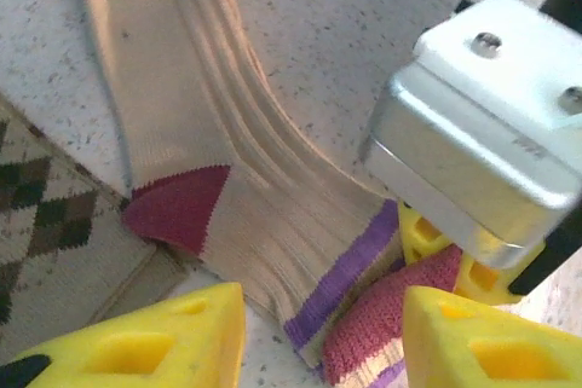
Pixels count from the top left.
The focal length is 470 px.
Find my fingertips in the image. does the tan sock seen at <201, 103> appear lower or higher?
higher
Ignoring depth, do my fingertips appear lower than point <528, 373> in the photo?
no
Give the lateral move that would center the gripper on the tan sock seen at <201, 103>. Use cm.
6.1 cm to the left
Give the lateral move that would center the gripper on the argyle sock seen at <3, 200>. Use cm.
13.5 cm to the left
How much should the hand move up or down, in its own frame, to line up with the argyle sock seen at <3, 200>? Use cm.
3.9 cm down
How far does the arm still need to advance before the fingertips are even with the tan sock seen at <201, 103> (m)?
0.150 m
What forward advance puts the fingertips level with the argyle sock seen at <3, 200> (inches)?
3.7 in
